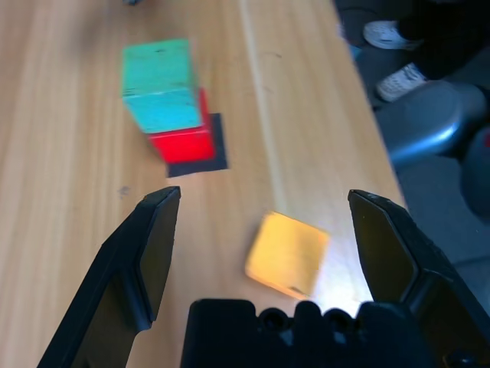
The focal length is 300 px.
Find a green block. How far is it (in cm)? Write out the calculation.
Location: (161, 91)
Opposite edges: (153, 43), (165, 131)
Apparent size = sqrt((165 - 153)^2 + (131 - 43)^2) = 89 px
True size: about 5.3 cm
Depth = focal length * true size / apparent size = 300 * 5.3 / 89 = 17.9 cm
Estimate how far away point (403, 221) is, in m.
0.091
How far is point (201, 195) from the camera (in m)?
0.225
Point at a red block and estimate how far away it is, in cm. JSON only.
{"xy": [189, 145], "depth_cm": 21.4}
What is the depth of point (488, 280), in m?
0.306
